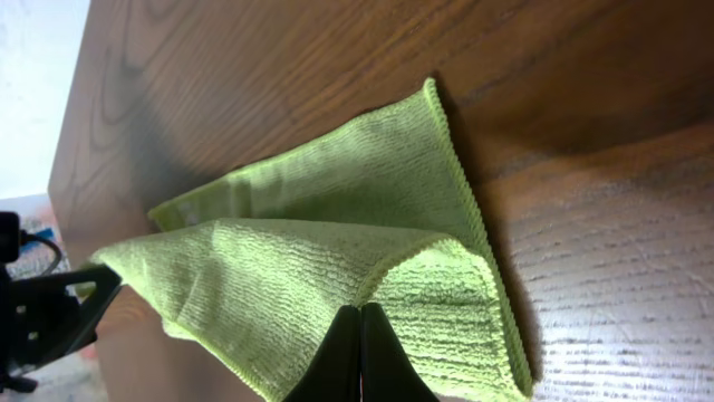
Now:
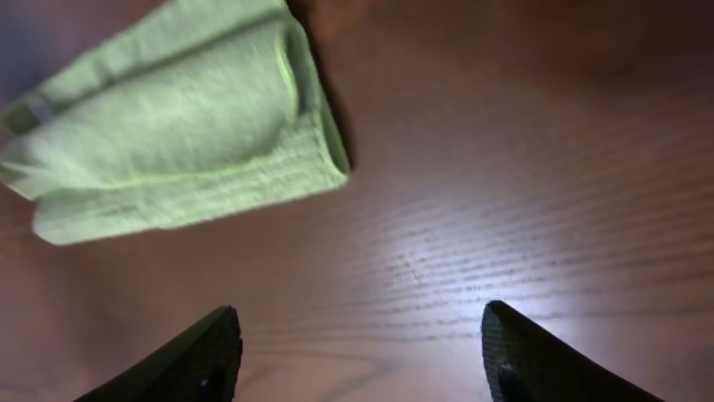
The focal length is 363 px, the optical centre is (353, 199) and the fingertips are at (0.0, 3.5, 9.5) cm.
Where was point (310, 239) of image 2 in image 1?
out of view
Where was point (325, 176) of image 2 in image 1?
[499, 395]
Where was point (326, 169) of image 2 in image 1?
[503, 388]
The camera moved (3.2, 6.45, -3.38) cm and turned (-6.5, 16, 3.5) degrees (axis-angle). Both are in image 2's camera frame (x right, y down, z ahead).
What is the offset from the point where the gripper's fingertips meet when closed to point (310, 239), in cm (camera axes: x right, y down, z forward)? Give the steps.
Match in image 1: out of view, so can't triangulate
Estimated depth ≈ 21.6 cm
Right of the camera = (x - centre x) × depth / focal length = (310 - 353) × 21.6 / 363 = -2.6 cm
Down from the camera = (y - centre y) × depth / focal length = (239 - 199) × 21.6 / 363 = 2.4 cm
From the fingertips = (right, down, depth) - fingertips = (-2.6, 2.4, 21.6) - (0.0, 3.5, 9.5) = (-2.6, -1.1, 12.1) cm
Is that point where the fingertips would close? no
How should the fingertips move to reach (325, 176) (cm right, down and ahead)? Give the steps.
Match in image 1: (499, 395)
Lens distortion: small
Without the rotation = (499, 395) rotated by (6.5, -16, -3.5) degrees = (395, 328)
Shift in y = 328 - 176 = 152 px
Pixels from centre = 328 - 199 = 129 px
Depth = (focal length × move down - pixels from centre × move ahead) / shift = (363 × 6.45 - 129 × (-3.38)) / 152 = (2341.35 - (-436.02)) / 152 = 2777.37 / 152 = 18.3 cm
Right of the camera = (x - centre x) × depth / focal length = (325 - 353) × 18.3 / 363 = -1.4 cm
Down from the camera = (y - centre y) × depth / focal length = (176 - 199) × 18.3 / 363 = -1.2 cm
From the fingertips = (right, down, depth) - fingertips = (-1.4, -1.2, 18.3) - (0.0, 3.5, 9.5) = (-1.4, -4.7, 8.8) cm
Is that point where the fingertips would close? no
